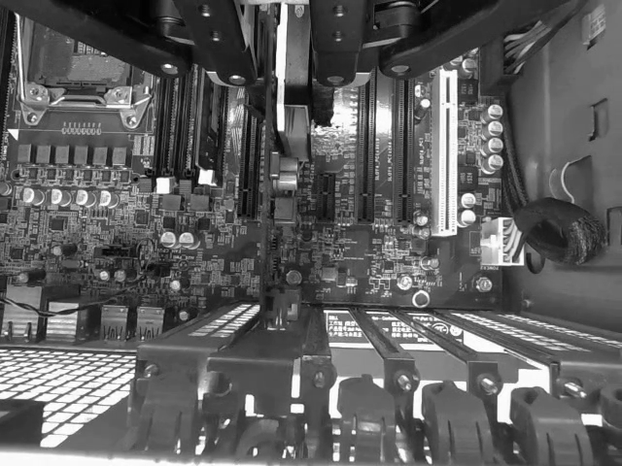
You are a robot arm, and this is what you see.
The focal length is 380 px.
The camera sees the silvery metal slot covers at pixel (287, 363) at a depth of 9.1 centimeters.
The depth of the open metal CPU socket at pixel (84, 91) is 20.9 centimeters.
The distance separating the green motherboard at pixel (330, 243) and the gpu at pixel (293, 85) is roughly 9.5 centimeters.
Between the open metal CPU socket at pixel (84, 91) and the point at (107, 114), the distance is 1.8 centimeters.
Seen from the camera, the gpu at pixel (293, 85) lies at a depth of 12.9 centimeters.
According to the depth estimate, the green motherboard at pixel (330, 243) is 20.3 centimeters from the camera.
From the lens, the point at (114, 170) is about 20.7 centimeters away.
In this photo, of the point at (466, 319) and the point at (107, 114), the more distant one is the point at (107, 114).
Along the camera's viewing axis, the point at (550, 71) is 17.7 centimeters out.
